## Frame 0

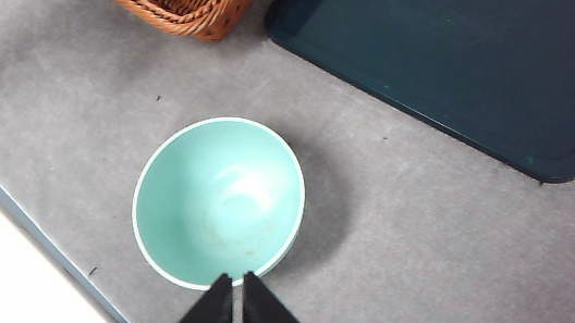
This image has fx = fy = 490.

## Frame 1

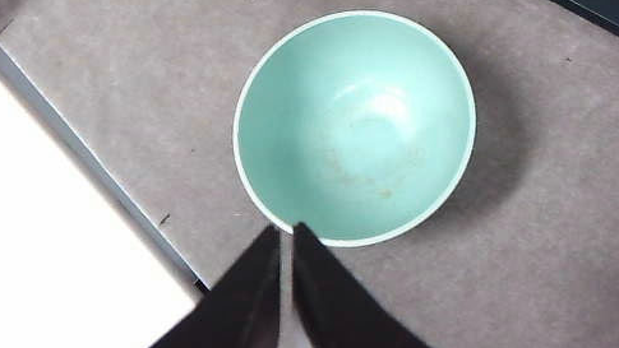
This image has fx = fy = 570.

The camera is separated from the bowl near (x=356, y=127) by 33.4 cm.
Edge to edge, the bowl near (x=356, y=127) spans 11.8 cm.
